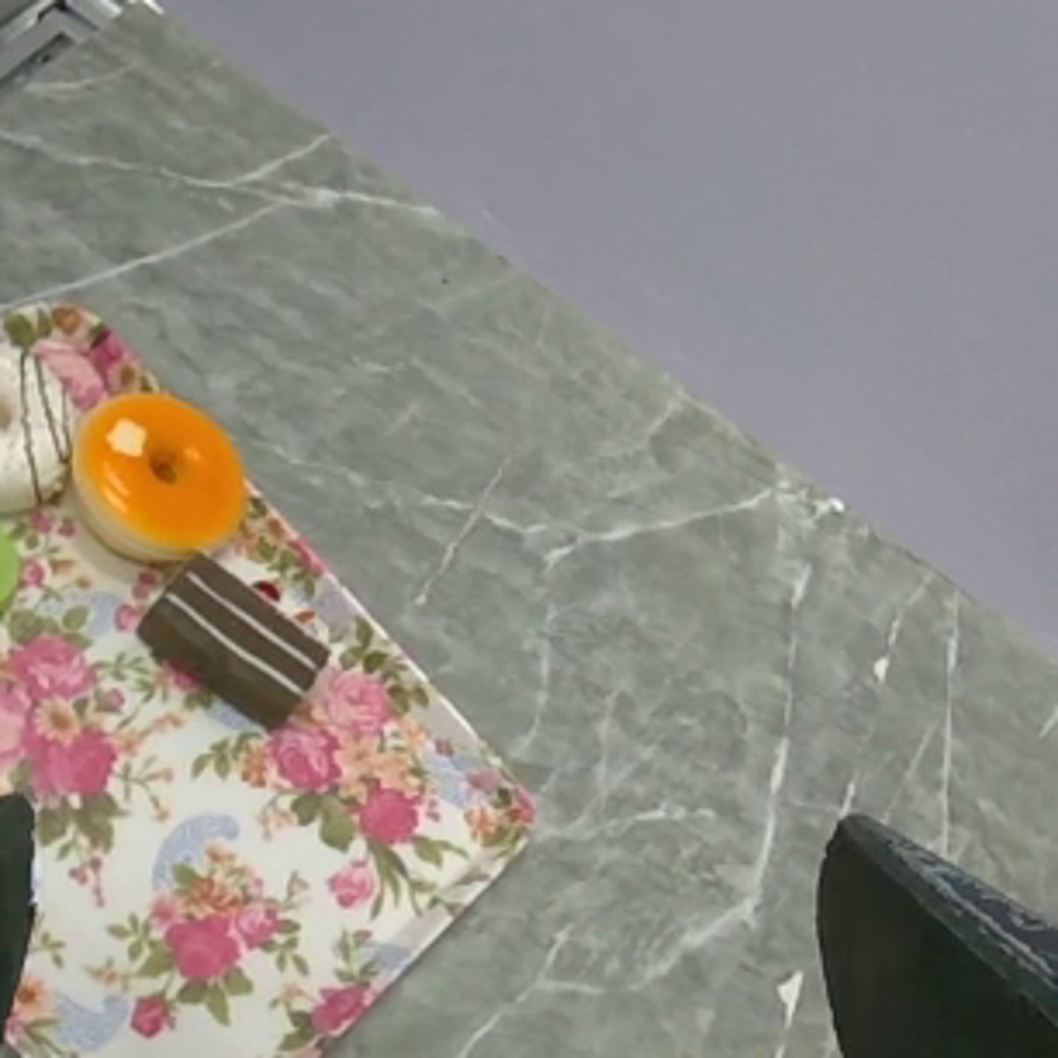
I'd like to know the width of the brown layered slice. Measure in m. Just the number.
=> 0.039
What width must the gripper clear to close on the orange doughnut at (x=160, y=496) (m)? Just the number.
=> 0.065
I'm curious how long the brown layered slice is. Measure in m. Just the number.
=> 0.064
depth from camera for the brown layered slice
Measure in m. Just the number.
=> 0.502
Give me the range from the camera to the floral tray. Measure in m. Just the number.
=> 0.492
